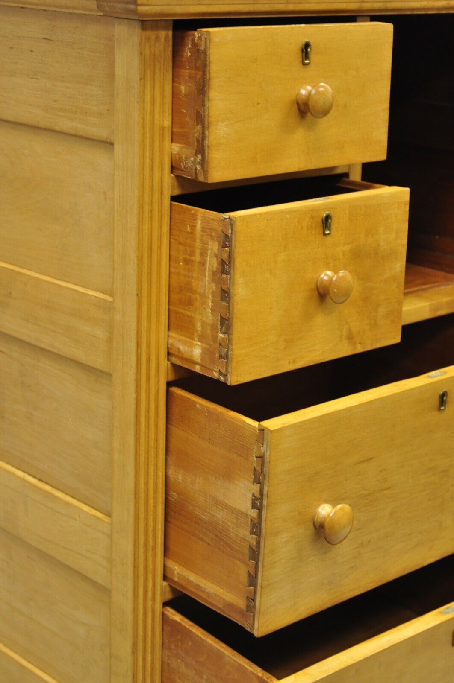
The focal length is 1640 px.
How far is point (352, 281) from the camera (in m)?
1.694
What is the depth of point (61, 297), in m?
1.750
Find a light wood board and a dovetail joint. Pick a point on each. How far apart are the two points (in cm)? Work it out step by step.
Light wood board: pixel (210, 503), depth: about 169.1 cm
Dovetail joint: pixel (255, 531), depth: about 163.8 cm
Difference across the image: about 5.1 cm
Depth difference = 169.1 - 163.8 = 5.3 cm
Straight-line distance = sqrt(difference across the image^2 + depth difference^2) = sqrt(5.1^2 + 5.3^2) = 7.4 cm
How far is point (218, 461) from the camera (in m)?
1.667
